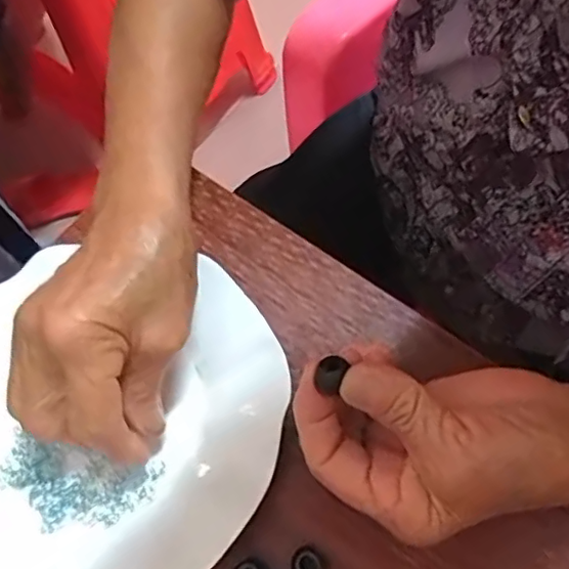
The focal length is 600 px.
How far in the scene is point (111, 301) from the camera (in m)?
0.237

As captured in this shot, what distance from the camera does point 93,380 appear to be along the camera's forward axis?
0.764 feet

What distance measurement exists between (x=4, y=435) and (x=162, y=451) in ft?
0.270

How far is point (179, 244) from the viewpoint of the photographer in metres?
0.263

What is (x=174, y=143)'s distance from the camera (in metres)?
0.288

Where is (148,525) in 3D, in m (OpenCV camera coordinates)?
(-0.064, 0.113, 0.282)

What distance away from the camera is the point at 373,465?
25.0 centimetres

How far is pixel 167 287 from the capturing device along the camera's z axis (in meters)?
0.255

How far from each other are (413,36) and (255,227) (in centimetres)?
13.5

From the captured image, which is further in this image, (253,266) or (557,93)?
(253,266)

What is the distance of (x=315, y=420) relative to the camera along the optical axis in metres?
0.250

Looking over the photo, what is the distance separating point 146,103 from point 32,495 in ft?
0.659

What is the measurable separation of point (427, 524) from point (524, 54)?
19.2cm

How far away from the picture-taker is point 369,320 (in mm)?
331

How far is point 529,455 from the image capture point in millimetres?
227

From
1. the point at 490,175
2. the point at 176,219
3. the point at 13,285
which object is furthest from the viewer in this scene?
the point at 13,285

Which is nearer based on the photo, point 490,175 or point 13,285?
point 490,175

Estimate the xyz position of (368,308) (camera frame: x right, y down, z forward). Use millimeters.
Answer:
(46, 13, 333)

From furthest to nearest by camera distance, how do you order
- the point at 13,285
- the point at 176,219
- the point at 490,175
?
the point at 13,285
the point at 490,175
the point at 176,219

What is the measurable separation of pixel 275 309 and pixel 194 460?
0.091m

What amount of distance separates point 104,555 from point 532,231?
0.259 meters

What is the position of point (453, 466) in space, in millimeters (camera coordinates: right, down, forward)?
(63, 68, 227)

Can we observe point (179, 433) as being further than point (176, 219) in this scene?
Yes
